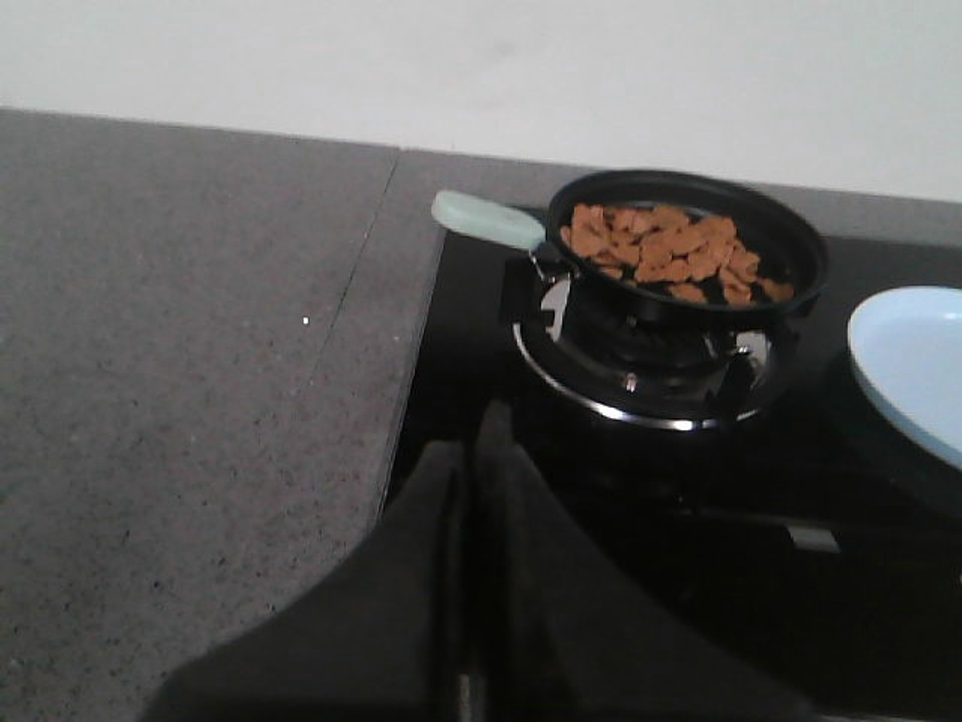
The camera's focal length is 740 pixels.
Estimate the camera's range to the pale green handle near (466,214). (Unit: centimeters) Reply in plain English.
From the viewpoint of this photo, the pale green handle near (466,214) is 37.4 centimeters away.

